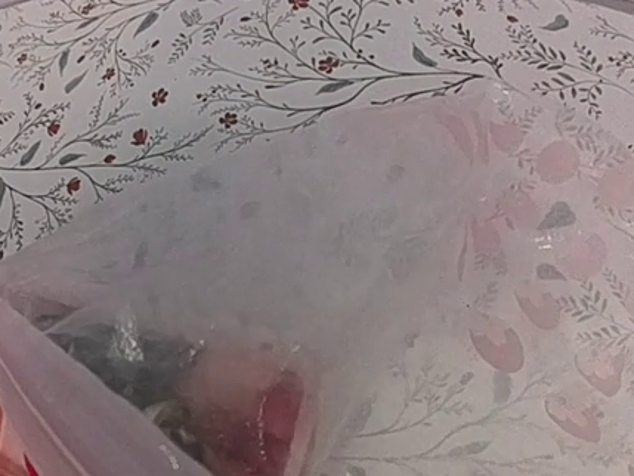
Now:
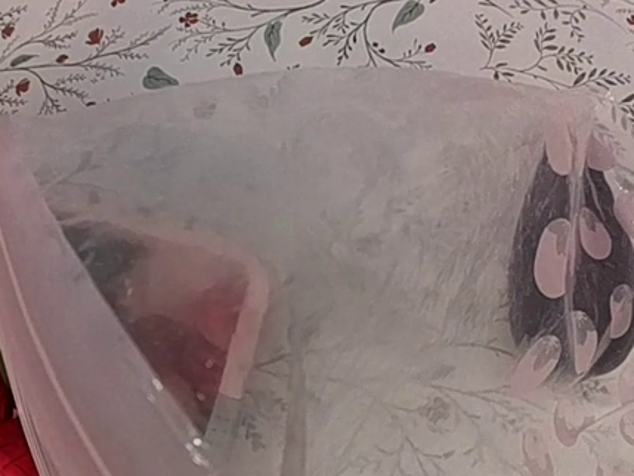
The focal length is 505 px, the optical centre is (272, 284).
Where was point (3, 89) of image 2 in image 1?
[55, 187]
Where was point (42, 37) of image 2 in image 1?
[88, 136]
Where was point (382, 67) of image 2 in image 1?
[413, 163]
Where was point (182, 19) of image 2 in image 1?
[222, 120]
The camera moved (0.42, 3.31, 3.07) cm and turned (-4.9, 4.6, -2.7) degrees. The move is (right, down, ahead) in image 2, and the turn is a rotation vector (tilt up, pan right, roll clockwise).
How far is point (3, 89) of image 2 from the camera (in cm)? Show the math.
Match in image 1: (55, 187)
Lens distortion: too large to triangulate
Depth by eye ≈ 36.7 cm
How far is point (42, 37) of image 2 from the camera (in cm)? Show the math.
Match in image 1: (88, 136)
Lens distortion: too large to triangulate
Depth by eye ≈ 36.5 cm
